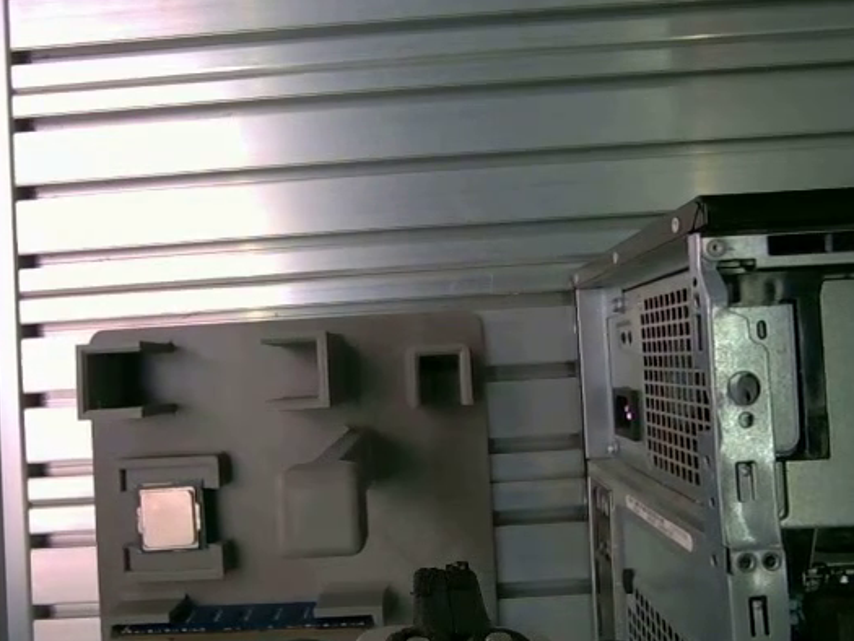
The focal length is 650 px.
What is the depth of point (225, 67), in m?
0.368
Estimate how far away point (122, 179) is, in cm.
36.8
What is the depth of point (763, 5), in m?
0.360
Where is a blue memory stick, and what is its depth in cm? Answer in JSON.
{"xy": [254, 614], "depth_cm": 33.9}
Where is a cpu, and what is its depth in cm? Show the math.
Pixel: (168, 518)
Edge pixels: (137, 518), (202, 518)
Span in the image = 202 - 137 = 65 px
True span ≈ 3.5 cm
Distance = focal length × true span / span in the image = 650 × 3.5 / 65 = 35.0 cm
